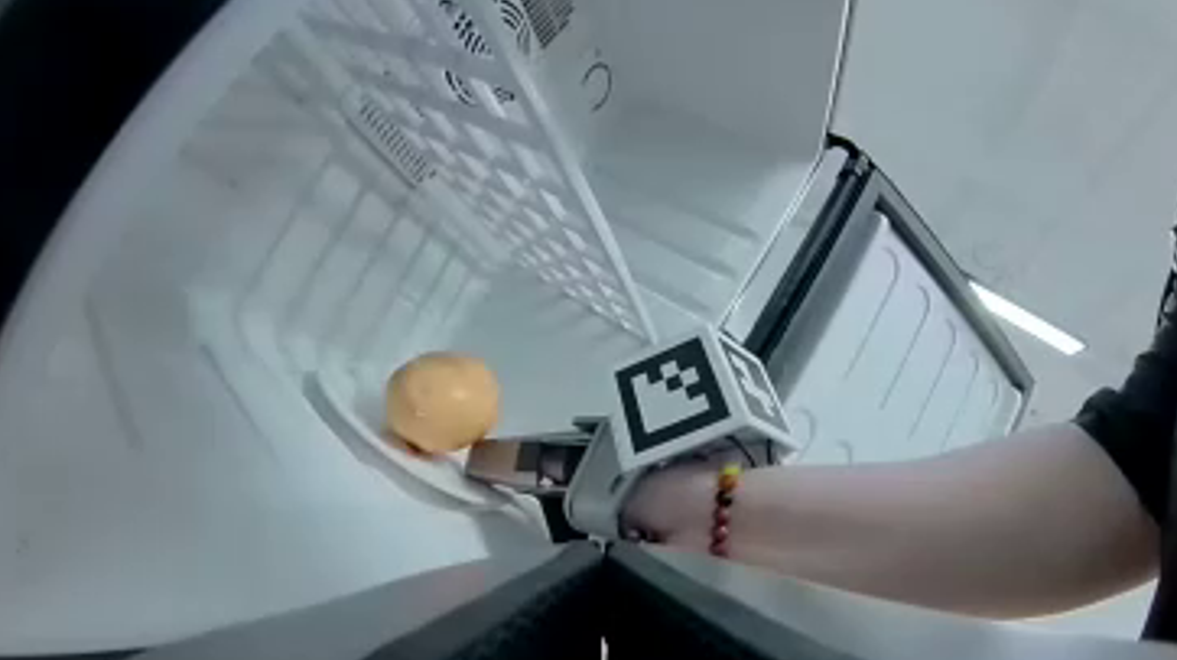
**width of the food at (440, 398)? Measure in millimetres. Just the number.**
72

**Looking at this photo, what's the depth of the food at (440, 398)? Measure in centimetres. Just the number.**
28.4

